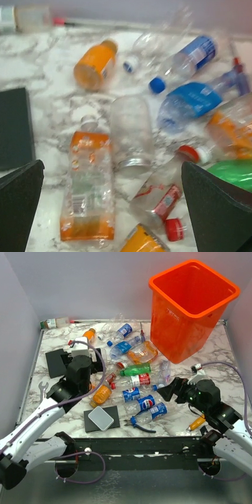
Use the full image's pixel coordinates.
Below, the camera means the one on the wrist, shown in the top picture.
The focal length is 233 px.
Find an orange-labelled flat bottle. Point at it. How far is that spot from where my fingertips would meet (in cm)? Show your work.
Where the fingertips would meet: at (112, 166), depth ≈ 14.9 cm
Orange-labelled flat bottle: at (86, 188), depth ≈ 36.0 cm
Forward = object depth − fingertip depth = 36.0 − 14.9 = 21.1 cm
Right of the fingertips ≈ -4.9 cm
Down from the fingertips ≈ 6.1 cm
Distance = √(forward² + right² + down²) = √(21.1² + (-4.9)² + 6.1²) = 22.5 cm
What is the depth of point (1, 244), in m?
0.098
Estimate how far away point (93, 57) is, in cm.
44.8
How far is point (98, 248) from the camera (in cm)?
35.8
